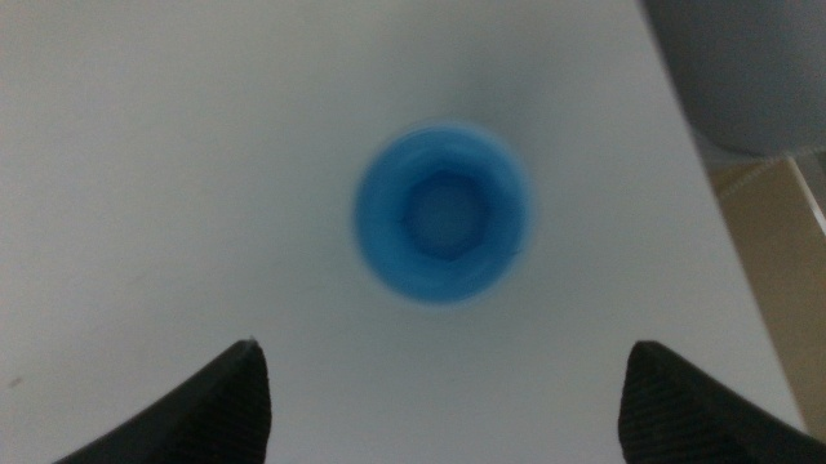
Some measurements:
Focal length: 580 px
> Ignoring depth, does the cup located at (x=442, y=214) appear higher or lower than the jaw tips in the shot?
The cup located at (x=442, y=214) is higher in the shot.
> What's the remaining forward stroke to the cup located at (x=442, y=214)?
The cup located at (x=442, y=214) is 18.4 centimeters ahead.
